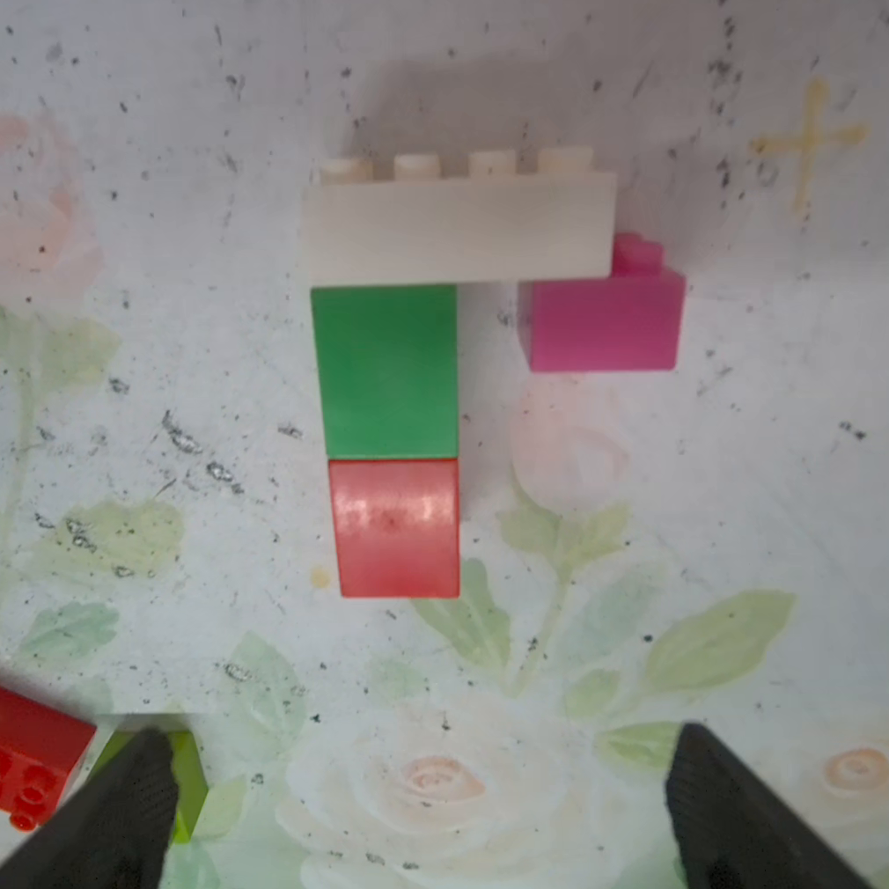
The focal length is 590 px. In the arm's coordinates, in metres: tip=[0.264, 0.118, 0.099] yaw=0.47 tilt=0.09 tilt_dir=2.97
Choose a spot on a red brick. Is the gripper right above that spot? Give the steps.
Red brick: at (396, 525)
Spot straight below the gripper: (440, 530)
Error right in the picture ≈ -0.011 m
Error up in the picture ≈ 0.001 m
Picture right, in the arm's axes = (cos(yaw), sin(yaw)) = (cos(0.47), sin(0.47)) = (0.892, 0.453)
Picture up, in the arm's axes = (-sin(yaw), cos(yaw)) = (-0.453, 0.892)
Move = error right × picture right + error up × picture up = -0.011 × (0.892, 0.453) + 0.001 × (-0.453, 0.892) = (-0.010, -0.004) m
New position = tip + move = (0.264, 0.118) + (-0.010, -0.004) = (0.254, 0.114) m
Length of the move = √((-0.010)² + (-0.004)²) = 0.011 m
Lined up (within 0.02 m)? 0.011 < 0.02, so yes
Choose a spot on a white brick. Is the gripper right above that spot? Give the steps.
White brick: at (459, 228)
Spot straight below the gripper: (440, 530)
Error right in the picture ≈ 0.002 m
Error up in the picture ≈ 0.068 m
Picture right, in the arm's axes = (cos(yaw), sin(yaw)) = (cos(0.47), sin(0.47)) = (0.892, 0.453)
Picture up, in the arm's axes = (-sin(yaw), cos(yaw)) = (-0.453, 0.892)
Move = error right × picture right + error up × picture up = 0.002 × (0.892, 0.453) + 0.068 × (-0.453, 0.892) = (-0.029, 0.062) m
New position = tip + move = (0.264, 0.118) + (-0.029, 0.062) = (0.235, 0.180) m
Length of the move = √((-0.029)² + 0.062²) = 0.068 m
Lined up (within 0.02 m)? 0.068 ≥ 0.02, so no
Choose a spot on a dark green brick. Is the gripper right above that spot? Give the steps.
Dark green brick: at (384, 371)
Spot straight below the gripper: (440, 530)
Error right in the picture ≈ -0.014 m
Error up in the picture ≈ 0.039 m
Picture right, in the arm's axes = (cos(yaw), sin(yaw)) = (cos(0.47), sin(0.47)) = (0.892, 0.453)
Picture up, in the arm's axes = (-sin(yaw), cos(yaw)) = (-0.453, 0.892)
Move = error right × picture right + error up × picture up = -0.014 × (0.892, 0.453) + 0.039 × (-0.453, 0.892) = (-0.030, 0.028) m
New position = tip + move = (0.264, 0.118) + (-0.030, 0.028) = (0.234, 0.146) m
Length of the move = √((-0.030)² + 0.028²) = 0.041 m
Lined up (within 0.02 m)? 0.041 ≥ 0.02, so no
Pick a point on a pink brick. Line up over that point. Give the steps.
Pink brick: at (606, 319)
Spot straight below the gripper: (440, 530)
Error right in the picture ≈ 0.034 m
Error up in the picture ≈ 0.051 m
Picture right, in the arm's axes = (cos(yaw), sin(yaw)) = (cos(0.47), sin(0.47)) = (0.892, 0.453)
Picture up, in the arm's axes = (-sin(yaw), cos(yaw)) = (-0.453, 0.892)
Move = error right × picture right + error up × picture up = 0.034 × (0.892, 0.453) + 0.051 × (-0.453, 0.892) = (0.007, 0.061) m
New position = tip + move = (0.264, 0.118) + (0.007, 0.061) = (0.271, 0.179) m
Length of the move = √(0.007² + 0.061²) = 0.061 m
Lined up to begin with (within 0.02 m)? 0.061 ≥ 0.02, so no
